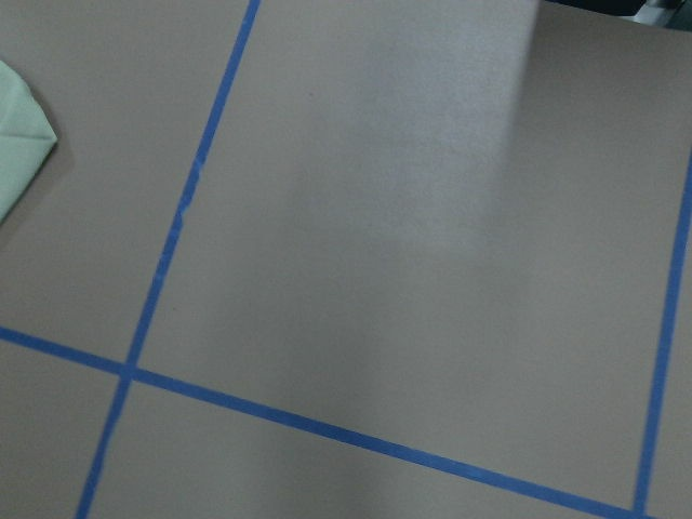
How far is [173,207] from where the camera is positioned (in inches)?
16.43

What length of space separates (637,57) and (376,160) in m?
0.24

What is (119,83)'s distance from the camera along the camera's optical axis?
443 millimetres

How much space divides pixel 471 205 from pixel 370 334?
0.13 meters

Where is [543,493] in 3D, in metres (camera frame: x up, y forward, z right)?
(-0.170, 0.359, 0.141)

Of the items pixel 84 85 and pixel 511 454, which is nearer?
pixel 511 454

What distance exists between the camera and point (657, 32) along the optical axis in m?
0.43

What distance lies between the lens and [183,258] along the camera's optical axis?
408 mm

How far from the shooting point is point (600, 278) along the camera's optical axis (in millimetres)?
388

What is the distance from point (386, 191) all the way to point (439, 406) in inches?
6.81

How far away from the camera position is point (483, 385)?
376 mm

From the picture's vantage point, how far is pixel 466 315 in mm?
387

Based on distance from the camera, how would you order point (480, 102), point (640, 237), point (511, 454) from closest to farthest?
point (511, 454) → point (640, 237) → point (480, 102)

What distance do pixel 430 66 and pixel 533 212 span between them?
0.15 m

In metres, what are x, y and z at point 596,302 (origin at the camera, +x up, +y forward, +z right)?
(-0.034, 0.384, 0.191)

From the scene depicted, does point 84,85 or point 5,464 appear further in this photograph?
point 84,85

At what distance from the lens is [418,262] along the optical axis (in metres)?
0.40

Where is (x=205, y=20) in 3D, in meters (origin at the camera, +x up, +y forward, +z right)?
(0.215, 0.452, -0.128)

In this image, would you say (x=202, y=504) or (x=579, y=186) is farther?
(x=579, y=186)

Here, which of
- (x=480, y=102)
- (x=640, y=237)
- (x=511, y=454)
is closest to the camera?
(x=511, y=454)

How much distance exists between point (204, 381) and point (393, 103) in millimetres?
275

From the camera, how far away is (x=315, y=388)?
382 millimetres

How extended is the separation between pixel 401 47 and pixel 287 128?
0.405 feet
